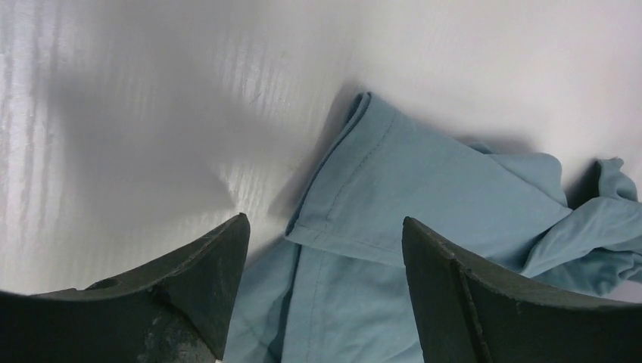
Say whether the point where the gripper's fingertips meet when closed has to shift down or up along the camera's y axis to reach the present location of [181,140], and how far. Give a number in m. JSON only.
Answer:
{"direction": "up", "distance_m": 0.036}

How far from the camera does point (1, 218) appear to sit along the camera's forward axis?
0.11 m

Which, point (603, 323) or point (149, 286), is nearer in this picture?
point (603, 323)

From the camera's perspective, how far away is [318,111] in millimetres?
162

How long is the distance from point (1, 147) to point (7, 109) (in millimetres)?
13

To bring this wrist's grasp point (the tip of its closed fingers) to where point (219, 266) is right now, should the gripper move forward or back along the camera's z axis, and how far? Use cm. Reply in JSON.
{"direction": "back", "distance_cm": 4.3}

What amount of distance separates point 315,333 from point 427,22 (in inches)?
7.61

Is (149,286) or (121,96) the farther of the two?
(121,96)

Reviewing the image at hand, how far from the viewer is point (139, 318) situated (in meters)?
0.06

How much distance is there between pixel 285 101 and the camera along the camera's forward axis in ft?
0.50

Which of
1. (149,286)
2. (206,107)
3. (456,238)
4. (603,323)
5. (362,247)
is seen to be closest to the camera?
(603,323)

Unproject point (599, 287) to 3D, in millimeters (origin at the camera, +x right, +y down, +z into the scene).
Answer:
(292, 110, 345)

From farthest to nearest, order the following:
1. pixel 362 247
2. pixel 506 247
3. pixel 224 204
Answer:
1. pixel 506 247
2. pixel 362 247
3. pixel 224 204

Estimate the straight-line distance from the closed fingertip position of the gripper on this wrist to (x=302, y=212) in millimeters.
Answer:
24

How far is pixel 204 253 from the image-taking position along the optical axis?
9.6 cm

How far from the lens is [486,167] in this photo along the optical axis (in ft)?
0.69

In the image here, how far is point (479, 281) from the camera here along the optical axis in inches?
3.06

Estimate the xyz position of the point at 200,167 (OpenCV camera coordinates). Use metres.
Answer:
(-0.055, -0.008, 0.143)

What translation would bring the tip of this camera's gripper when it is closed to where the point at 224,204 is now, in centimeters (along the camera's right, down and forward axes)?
(-4.8, -0.8, 0.7)

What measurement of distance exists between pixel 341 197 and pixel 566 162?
0.30m

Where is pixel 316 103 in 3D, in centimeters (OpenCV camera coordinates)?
(-0.5, -3.9, 16.0)

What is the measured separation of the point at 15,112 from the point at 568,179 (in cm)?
44.8

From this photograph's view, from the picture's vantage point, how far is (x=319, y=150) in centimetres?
17.2

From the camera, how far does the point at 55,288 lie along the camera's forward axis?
13.2 cm

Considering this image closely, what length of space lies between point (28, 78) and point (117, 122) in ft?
0.09

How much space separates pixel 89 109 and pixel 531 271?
0.36 metres

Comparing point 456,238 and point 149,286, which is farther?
point 456,238
